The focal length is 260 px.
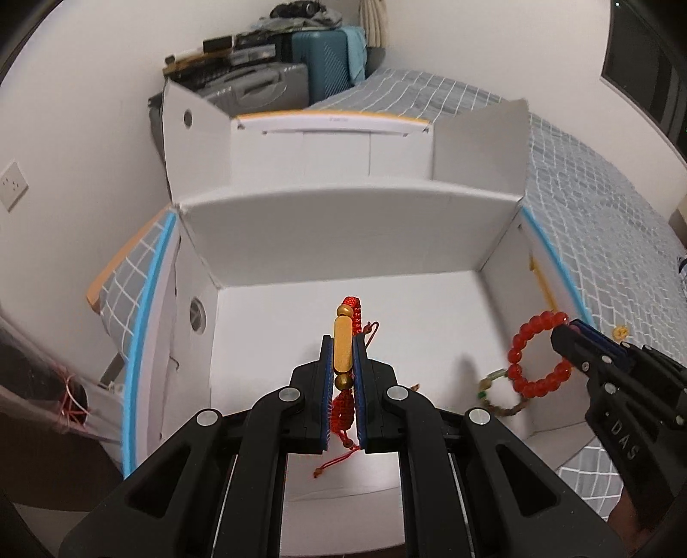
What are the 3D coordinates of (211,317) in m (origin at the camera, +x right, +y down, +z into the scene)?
(-0.137, 0.036, 0.252)

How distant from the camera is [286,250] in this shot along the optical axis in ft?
0.82

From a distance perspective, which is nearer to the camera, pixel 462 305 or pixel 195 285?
pixel 195 285

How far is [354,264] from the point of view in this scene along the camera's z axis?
0.28m

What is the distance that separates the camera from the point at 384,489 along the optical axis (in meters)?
0.18

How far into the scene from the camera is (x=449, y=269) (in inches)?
12.17

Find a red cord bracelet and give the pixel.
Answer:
(345, 338)

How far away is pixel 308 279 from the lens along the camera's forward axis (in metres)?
0.29

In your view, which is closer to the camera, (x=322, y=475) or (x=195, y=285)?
(x=322, y=475)

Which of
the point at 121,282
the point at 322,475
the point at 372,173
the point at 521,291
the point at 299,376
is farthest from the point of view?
the point at 372,173

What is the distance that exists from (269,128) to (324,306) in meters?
0.30

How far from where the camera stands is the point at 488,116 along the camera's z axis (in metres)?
0.25

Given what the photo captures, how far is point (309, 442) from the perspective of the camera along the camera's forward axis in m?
0.06

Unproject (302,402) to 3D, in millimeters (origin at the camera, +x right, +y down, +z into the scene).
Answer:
(-12, 37, 74)

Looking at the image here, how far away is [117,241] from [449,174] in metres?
0.88

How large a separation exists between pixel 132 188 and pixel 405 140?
29.32 inches

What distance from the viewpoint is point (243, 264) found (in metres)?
0.26

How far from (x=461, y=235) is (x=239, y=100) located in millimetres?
597
